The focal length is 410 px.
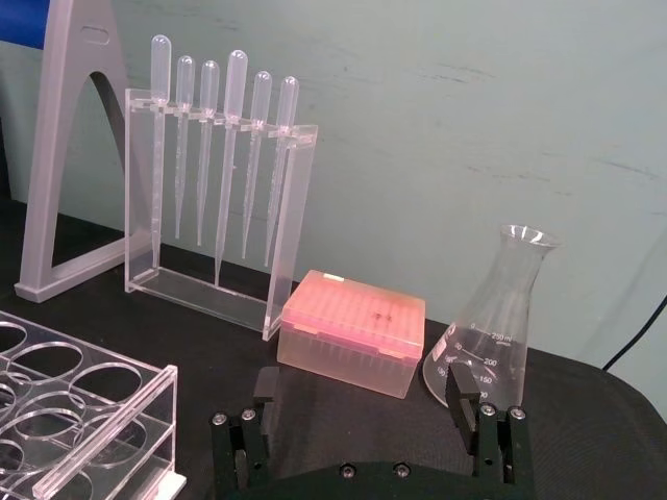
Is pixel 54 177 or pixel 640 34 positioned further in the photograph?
pixel 640 34

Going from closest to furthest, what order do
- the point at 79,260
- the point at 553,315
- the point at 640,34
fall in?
the point at 79,260 < the point at 640,34 < the point at 553,315

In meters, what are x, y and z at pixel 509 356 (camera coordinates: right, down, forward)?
(0.140, 0.084, 0.325)

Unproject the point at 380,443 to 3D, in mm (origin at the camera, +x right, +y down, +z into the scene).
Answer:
(35, 140, 298)

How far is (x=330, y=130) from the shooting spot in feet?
2.341

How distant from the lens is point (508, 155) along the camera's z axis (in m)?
0.675

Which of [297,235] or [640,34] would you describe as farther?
[640,34]

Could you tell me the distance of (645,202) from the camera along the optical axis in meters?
0.659

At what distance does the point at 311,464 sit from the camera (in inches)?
10.70

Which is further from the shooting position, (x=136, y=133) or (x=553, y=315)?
(x=553, y=315)

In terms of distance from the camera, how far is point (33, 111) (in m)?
0.851

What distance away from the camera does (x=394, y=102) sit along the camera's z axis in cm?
67.5

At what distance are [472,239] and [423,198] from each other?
11.6 cm

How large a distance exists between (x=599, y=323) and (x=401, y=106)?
538 mm

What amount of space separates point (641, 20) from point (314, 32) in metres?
0.473

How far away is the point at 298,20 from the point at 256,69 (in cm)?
10.6

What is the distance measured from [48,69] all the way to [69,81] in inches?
0.63

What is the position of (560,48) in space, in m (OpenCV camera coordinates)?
(0.337, -0.301, 0.604)

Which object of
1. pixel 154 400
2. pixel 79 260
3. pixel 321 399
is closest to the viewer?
pixel 154 400

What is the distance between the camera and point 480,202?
27.95 inches

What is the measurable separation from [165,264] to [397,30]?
0.493 m

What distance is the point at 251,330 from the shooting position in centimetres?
39.0

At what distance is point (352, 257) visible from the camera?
2.622ft
